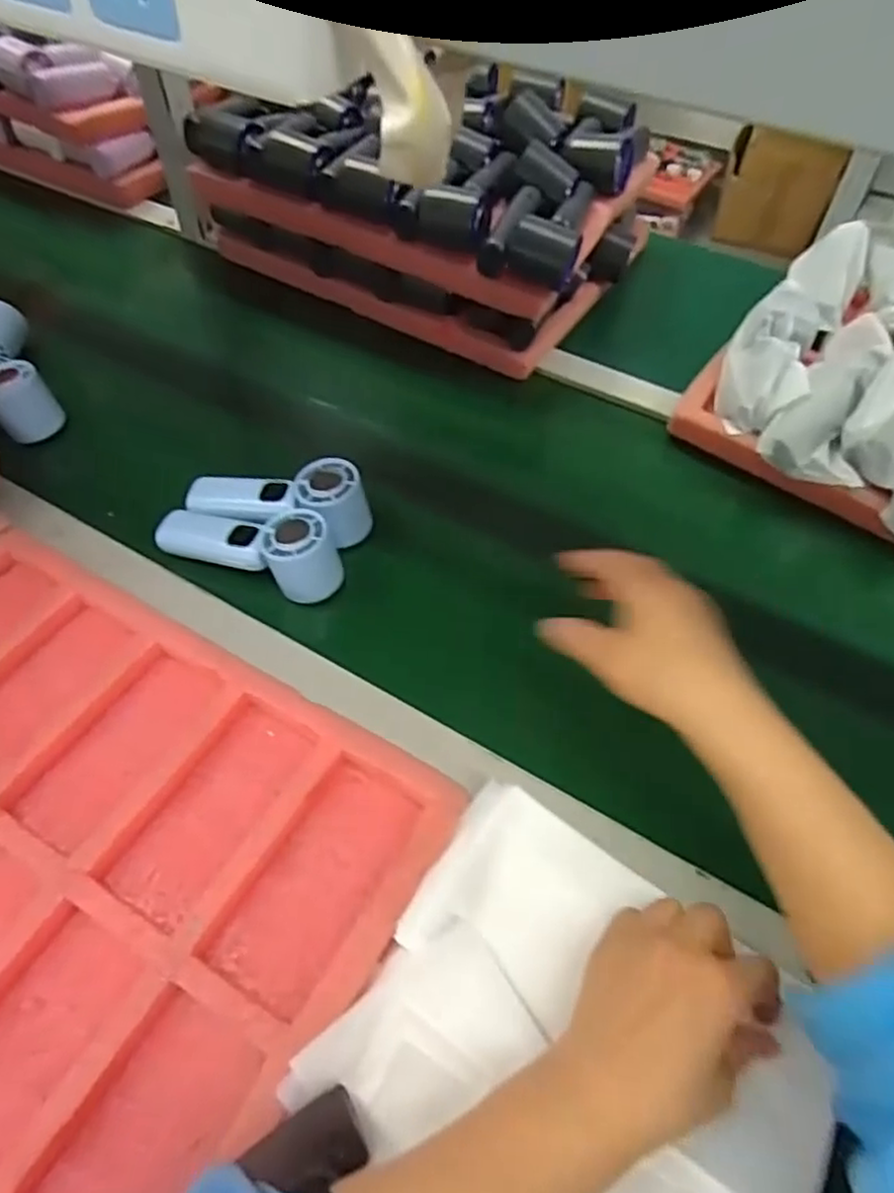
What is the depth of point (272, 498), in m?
0.561
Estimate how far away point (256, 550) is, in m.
0.543
